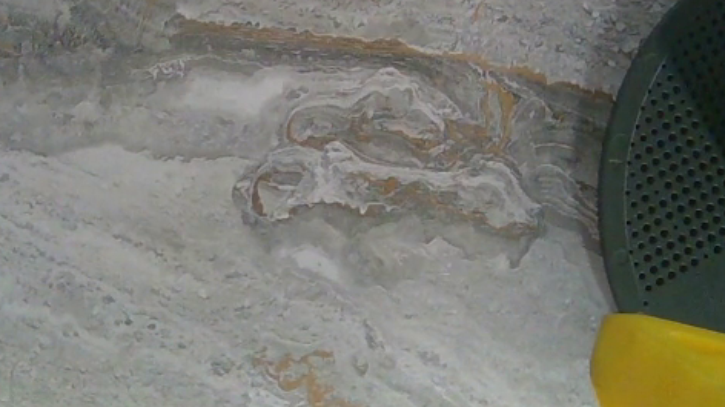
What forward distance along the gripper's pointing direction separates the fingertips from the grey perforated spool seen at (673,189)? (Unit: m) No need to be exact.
0.11 meters
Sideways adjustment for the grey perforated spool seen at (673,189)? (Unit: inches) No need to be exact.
5 inches to the right
